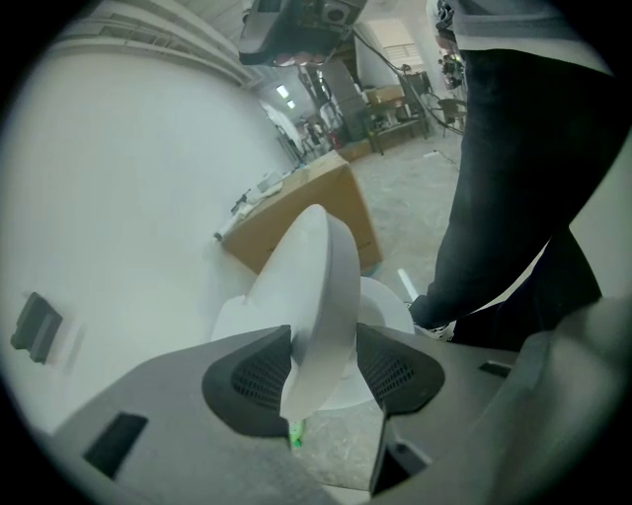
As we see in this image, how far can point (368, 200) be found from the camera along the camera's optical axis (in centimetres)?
149.5

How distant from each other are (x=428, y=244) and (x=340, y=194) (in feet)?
2.242

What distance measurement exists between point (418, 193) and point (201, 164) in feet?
5.880

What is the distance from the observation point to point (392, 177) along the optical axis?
160.1 centimetres

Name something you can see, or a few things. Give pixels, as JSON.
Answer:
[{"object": "white toilet lid", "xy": [318, 287]}, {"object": "white seat", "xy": [387, 309]}]

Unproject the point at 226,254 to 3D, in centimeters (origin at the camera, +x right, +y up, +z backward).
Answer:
(-56.5, -1.2, -80.4)

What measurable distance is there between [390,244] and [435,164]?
4.585 feet

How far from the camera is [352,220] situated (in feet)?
2.374

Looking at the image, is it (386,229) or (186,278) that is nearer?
(186,278)

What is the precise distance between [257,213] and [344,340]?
713mm

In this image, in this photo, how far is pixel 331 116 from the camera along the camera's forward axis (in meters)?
2.829

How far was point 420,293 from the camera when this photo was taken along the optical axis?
0.697 metres

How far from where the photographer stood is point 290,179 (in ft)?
3.010

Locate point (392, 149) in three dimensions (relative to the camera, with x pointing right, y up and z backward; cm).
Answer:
(131.3, 191.5, -227.4)

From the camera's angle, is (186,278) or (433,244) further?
(433,244)

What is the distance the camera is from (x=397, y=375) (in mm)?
56

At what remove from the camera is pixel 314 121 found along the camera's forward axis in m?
3.239

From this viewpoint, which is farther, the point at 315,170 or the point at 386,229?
the point at 386,229
